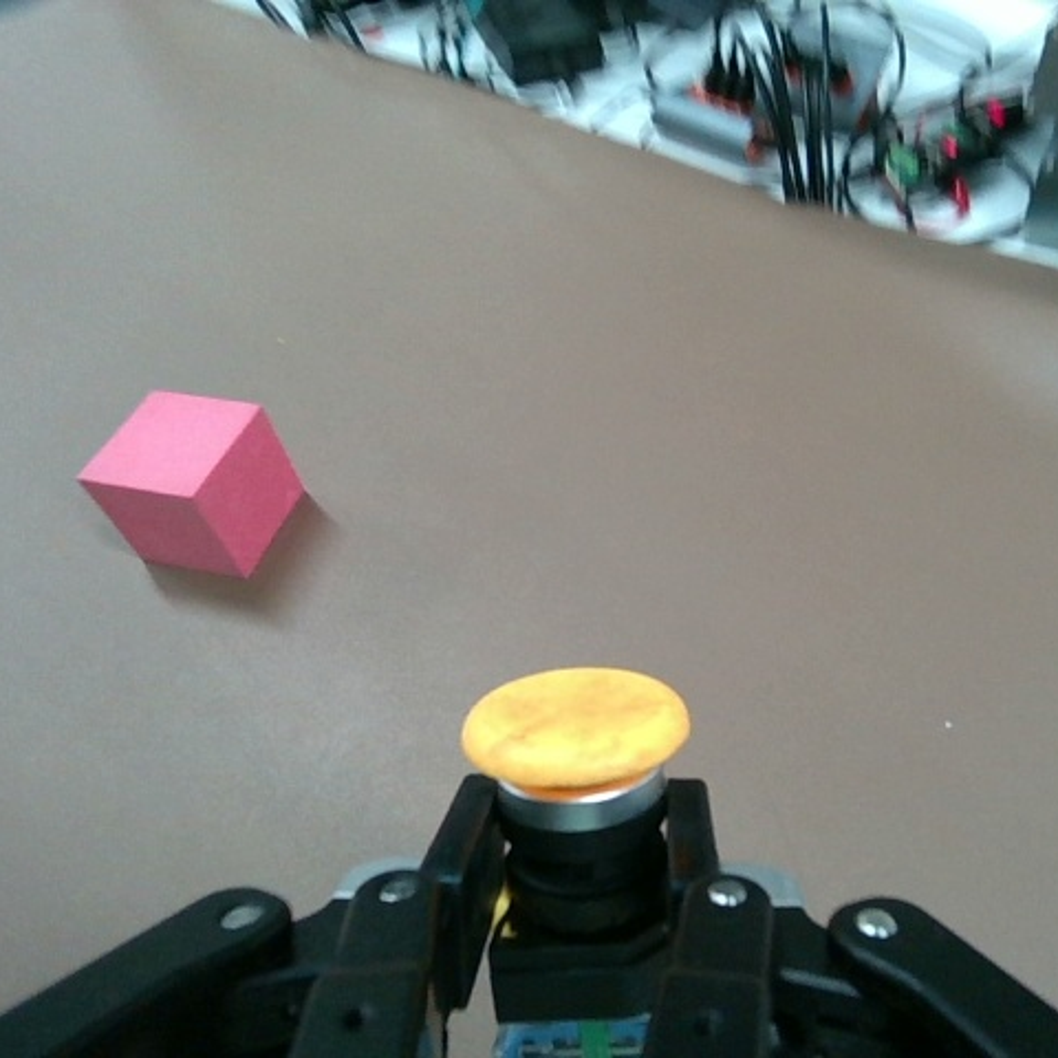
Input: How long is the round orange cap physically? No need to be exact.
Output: 4 centimeters
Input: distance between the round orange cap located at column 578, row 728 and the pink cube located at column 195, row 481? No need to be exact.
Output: 29 centimeters
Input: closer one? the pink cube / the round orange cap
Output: the round orange cap
